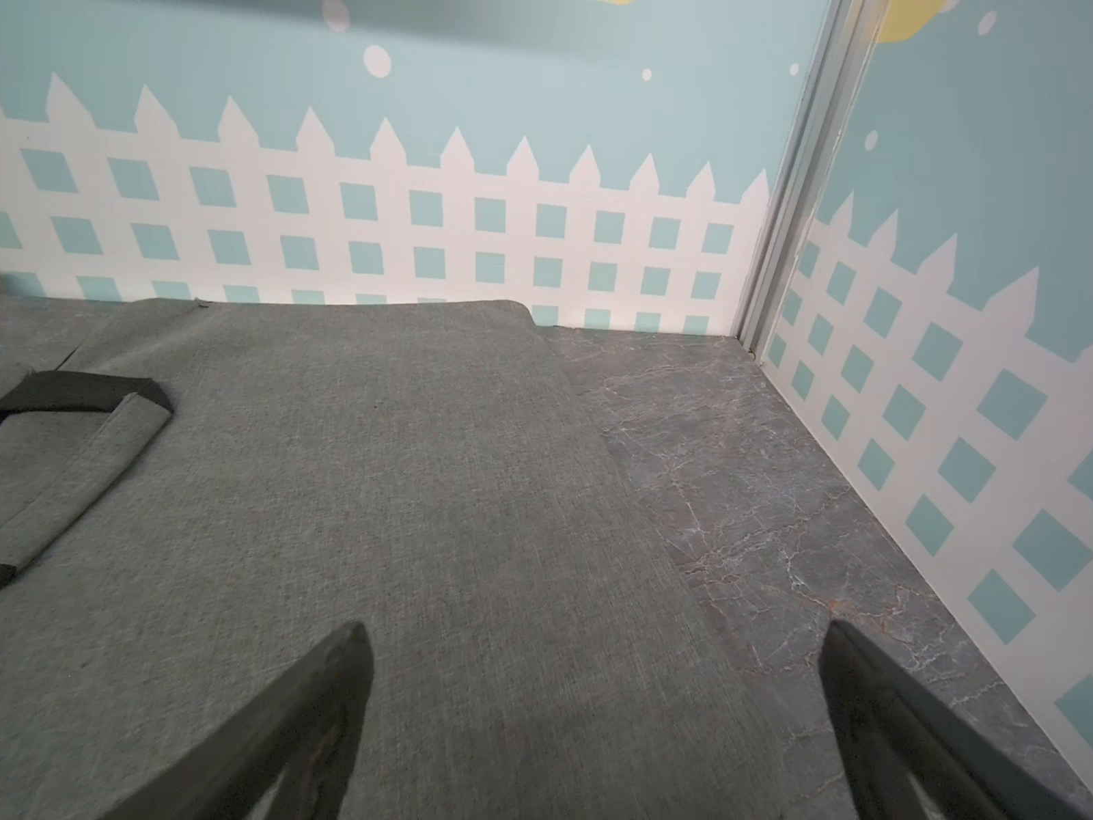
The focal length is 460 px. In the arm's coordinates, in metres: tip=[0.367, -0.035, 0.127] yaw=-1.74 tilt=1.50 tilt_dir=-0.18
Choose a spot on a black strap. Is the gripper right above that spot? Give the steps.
Black strap: at (54, 391)
Going straight down, the gripper lands: below the picture
Offset right in the picture ≈ -0.291 m
Offset up in the picture ≈ 0.157 m
Picture right, in the arm's axes = (cos(yaw), sin(yaw)) = (cos(-1.74), sin(-1.74)) = (-0.168, -0.986)
Picture up, in the arm's axes = (-sin(yaw), cos(yaw)) = (0.986, -0.168)
Move = offset right * picture right + offset up * picture up = -0.291 * (-0.168, -0.986) + 0.157 * (0.986, -0.168) = (0.204, 0.261) m
New position = tip + move = (0.367, -0.035) + (0.204, 0.261) = (0.571, 0.226) m
Length of the move = sqrt(0.204^2 + 0.261^2) = 0.331 m
Lined up (within 0.02 m)? 0.331 >= 0.02, so no
